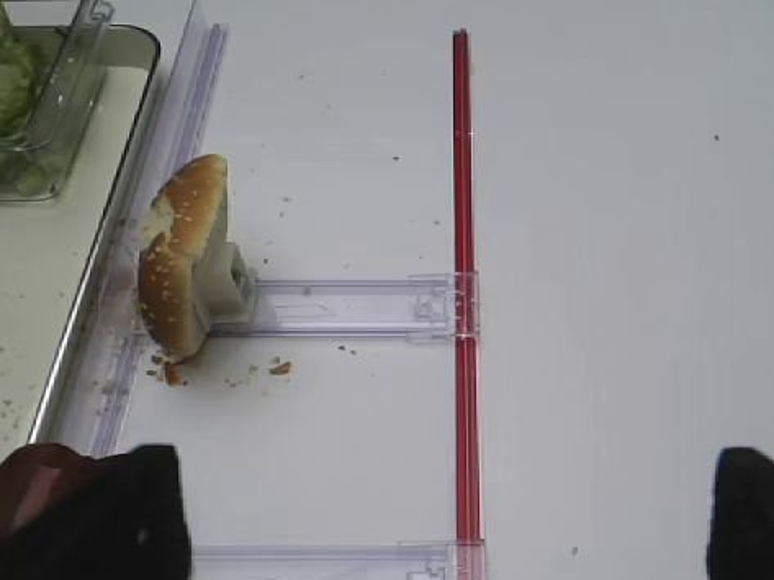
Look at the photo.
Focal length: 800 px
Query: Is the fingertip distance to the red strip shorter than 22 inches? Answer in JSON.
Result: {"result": true}
